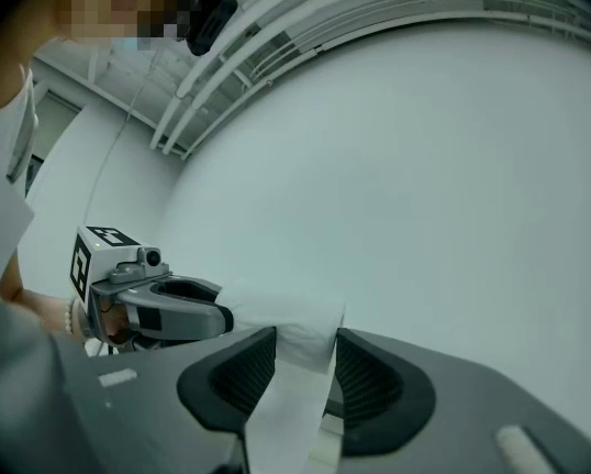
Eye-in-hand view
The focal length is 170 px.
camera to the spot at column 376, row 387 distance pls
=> around 2.2 inches
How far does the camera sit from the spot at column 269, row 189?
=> around 17.7 inches
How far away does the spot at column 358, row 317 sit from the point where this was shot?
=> around 8.2 inches
